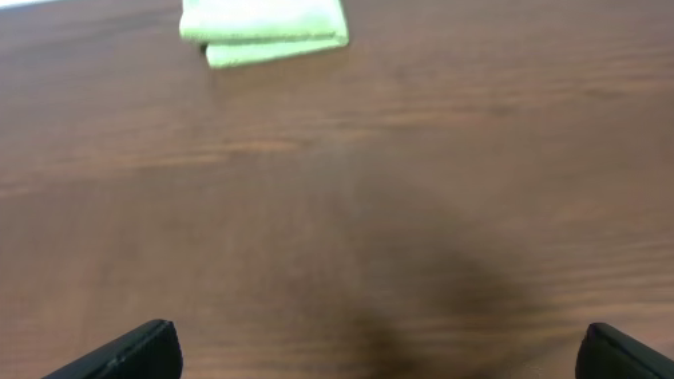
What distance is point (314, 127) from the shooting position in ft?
1.206

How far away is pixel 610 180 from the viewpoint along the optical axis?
11.32 inches

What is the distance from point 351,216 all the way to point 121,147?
222 millimetres

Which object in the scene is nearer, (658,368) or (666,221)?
(658,368)

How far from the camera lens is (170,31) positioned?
50.7 centimetres

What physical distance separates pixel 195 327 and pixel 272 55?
0.893 ft

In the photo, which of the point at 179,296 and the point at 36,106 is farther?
the point at 36,106

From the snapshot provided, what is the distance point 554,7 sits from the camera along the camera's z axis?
1.378 ft

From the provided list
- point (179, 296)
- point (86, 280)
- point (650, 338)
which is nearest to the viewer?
point (650, 338)

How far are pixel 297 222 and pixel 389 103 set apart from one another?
0.136 metres

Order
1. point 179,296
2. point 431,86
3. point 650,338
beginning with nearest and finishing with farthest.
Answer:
point 650,338
point 179,296
point 431,86

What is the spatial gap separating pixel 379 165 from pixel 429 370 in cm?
15.3

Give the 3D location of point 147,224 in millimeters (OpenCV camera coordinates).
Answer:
(-139, 26, 334)

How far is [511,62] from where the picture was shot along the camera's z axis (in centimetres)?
38.0

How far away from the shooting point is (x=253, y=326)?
269 mm

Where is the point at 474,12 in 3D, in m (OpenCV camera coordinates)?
(0.141, -0.182, 0.435)

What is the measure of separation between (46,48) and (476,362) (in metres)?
0.567

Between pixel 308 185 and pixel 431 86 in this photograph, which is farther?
pixel 431 86

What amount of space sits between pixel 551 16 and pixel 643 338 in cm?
31.8

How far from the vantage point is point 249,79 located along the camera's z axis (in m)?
0.425

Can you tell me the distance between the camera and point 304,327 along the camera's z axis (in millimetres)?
263

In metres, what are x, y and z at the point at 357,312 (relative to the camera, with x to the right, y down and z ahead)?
(0.013, 0.074, 0.262)

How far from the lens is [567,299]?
24.4cm
